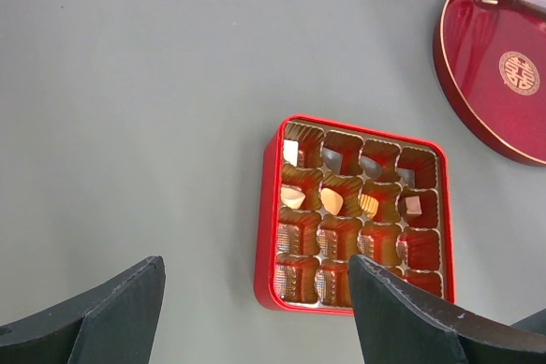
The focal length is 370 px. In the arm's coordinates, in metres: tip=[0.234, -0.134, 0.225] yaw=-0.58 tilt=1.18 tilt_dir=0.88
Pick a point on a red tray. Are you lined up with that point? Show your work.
Red tray: pixel (305, 244)
Spot straight below the gripper: (203, 300)
Offset right in the image: about 0.099 m
Offset up in the image: about 0.057 m
Image right, in the arm's axes = (cos(yaw), sin(yaw)) = (cos(-0.58), sin(-0.58)) = (0.836, -0.548)
Image up, in the arm's axes = (-sin(yaw), cos(yaw)) = (0.548, 0.836)
Move = offset right * image right + offset up * image up = 0.099 * (0.836, -0.548) + 0.057 * (0.548, 0.836) = (0.114, -0.007) m
Target = tip + move = (0.234, -0.134) + (0.114, -0.007) = (0.348, -0.141) m
Length of the move = sqrt(0.114^2 + (-0.007)^2) = 0.114 m
Lined up (within 0.02 m)? 0.114 >= 0.02, so no
